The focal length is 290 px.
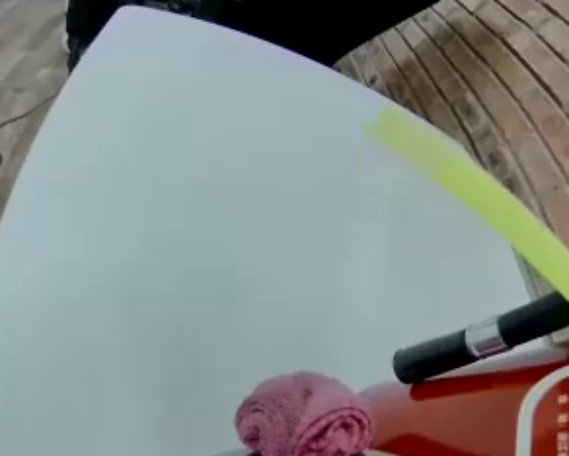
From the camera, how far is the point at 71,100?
20.0cm

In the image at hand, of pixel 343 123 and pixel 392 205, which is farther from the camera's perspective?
pixel 343 123

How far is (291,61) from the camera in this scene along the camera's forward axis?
37.2 cm

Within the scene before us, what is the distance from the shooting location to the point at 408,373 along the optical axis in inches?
4.90

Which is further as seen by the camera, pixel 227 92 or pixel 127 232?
pixel 227 92

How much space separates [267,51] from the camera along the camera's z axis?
1.183 ft

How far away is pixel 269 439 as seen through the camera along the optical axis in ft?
0.256

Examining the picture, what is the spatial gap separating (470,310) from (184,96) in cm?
34.5

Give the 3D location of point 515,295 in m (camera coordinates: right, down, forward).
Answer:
(0.334, 0.081, 0.349)

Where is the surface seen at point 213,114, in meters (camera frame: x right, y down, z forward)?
(-0.060, -0.098, 0.253)

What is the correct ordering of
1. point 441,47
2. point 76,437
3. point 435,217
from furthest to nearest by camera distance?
1. point 441,47
2. point 435,217
3. point 76,437

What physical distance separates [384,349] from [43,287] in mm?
219

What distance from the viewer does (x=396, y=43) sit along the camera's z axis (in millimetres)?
815

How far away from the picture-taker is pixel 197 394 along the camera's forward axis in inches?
5.16

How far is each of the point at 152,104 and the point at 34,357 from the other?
0.197m

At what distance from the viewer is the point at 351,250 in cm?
23.5

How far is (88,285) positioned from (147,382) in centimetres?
5.9

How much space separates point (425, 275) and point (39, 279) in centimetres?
29.6

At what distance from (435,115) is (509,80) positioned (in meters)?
0.182

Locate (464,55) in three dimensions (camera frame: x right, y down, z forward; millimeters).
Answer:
(390, -412, 590)

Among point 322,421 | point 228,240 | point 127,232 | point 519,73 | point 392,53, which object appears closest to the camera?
point 322,421

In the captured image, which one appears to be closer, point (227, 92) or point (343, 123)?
point (227, 92)

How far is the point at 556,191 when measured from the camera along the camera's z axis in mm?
373
